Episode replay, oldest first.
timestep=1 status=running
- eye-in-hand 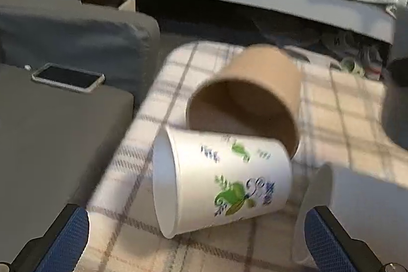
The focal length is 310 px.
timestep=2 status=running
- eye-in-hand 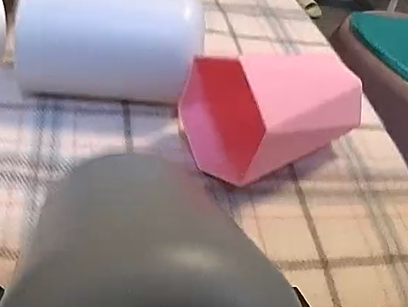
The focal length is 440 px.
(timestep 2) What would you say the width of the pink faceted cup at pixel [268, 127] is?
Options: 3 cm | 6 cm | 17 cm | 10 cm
6 cm
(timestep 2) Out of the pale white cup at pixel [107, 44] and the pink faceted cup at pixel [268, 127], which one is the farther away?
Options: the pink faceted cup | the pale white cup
the pale white cup
